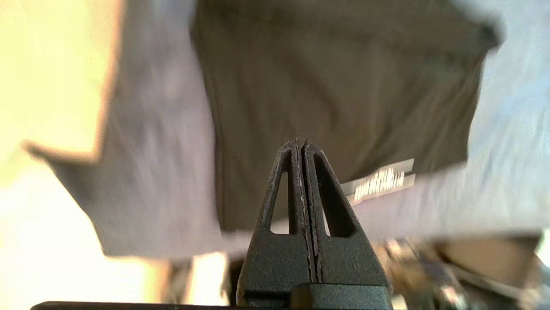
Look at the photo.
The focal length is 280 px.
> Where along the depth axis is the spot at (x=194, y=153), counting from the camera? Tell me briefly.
Roughly 312 millimeters from the viewpoint.
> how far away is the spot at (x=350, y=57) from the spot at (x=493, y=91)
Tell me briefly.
324 millimeters or so.
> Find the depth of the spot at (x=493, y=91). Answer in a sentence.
Its depth is about 497 millimeters.
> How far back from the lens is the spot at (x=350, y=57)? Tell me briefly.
Around 363 millimeters.
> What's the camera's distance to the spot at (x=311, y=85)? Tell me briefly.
Approximately 348 millimeters.
